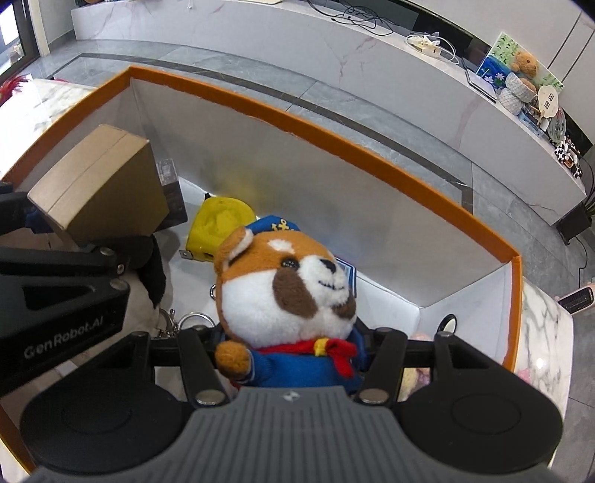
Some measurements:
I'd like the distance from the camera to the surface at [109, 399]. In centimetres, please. 4.7 cm
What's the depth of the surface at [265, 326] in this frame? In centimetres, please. 10.0 cm
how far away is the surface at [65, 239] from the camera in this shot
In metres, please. 0.093 m
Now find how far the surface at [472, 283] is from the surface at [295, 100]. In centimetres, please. 100.8 cm
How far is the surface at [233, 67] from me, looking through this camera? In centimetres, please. 102.7 cm
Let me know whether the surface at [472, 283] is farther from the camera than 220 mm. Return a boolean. false
